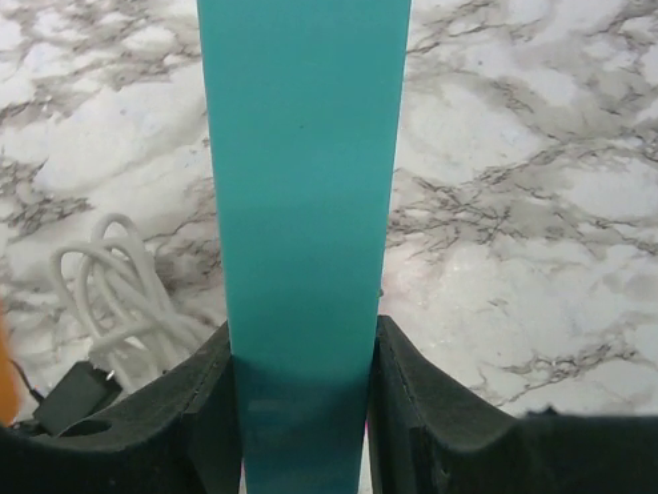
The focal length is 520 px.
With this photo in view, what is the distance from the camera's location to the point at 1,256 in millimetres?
414

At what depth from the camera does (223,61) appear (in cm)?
7.9

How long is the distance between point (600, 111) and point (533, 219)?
107 mm

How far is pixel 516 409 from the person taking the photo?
0.382m

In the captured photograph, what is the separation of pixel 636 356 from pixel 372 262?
37.1 cm

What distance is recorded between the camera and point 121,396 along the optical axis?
39.3 centimetres

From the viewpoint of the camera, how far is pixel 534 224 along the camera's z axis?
1.328 ft

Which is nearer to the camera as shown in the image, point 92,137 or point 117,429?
point 117,429

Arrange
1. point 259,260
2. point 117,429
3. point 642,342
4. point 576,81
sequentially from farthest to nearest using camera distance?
point 576,81 > point 642,342 > point 259,260 > point 117,429

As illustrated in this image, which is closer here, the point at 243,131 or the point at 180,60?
the point at 243,131

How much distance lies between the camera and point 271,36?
0.077 m

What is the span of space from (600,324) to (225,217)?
1.237 ft

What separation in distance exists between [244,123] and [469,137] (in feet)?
1.189

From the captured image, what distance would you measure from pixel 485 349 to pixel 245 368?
31.3 cm

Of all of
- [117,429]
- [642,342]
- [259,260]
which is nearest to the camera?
[117,429]

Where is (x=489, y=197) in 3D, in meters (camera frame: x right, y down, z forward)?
(0.126, -0.039, 0.409)

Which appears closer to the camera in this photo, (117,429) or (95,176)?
(117,429)

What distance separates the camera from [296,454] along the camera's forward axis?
12.8 centimetres

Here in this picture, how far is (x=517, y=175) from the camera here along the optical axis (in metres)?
0.412

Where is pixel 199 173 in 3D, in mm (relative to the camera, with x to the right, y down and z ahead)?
(-104, -58, 420)

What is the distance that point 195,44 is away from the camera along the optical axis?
43.9 centimetres

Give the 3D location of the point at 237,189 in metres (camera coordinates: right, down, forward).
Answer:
(-0.016, -0.010, 0.092)

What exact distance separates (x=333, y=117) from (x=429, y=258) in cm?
32.9
